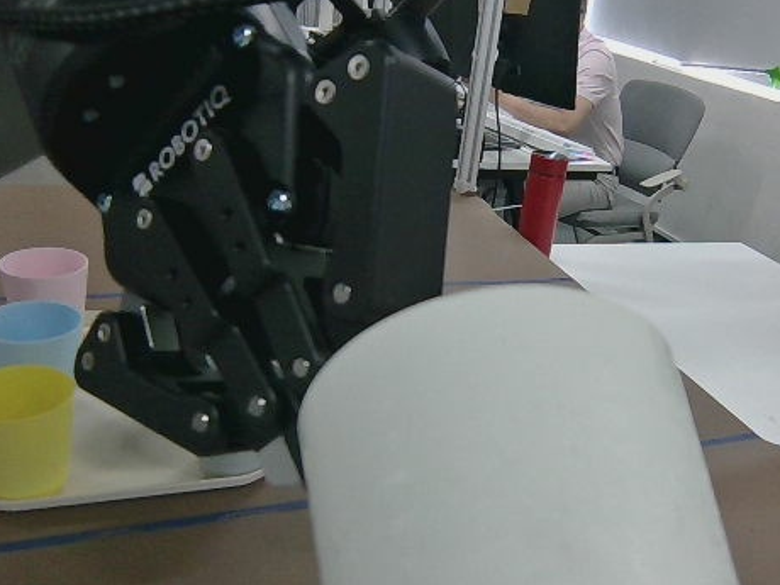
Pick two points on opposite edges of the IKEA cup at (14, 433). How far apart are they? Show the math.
Real size ≈ 9.8 cm
Opposite edges: (14, 367), (14, 499)
Size in pixels = 499 − 367 = 132 px
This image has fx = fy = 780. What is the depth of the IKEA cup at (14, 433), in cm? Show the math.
Depth = focal length × real size ÷ size in pixels = 780 × 9.8 ÷ 132 = 57.9 cm
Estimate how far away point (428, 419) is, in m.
0.12
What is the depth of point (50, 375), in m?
0.59
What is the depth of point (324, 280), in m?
0.18
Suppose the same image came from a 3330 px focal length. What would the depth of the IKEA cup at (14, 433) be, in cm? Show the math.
Depth = focal length × real size ÷ size in pixels = 3330 × 9.8 ÷ 132 = 247.2 cm
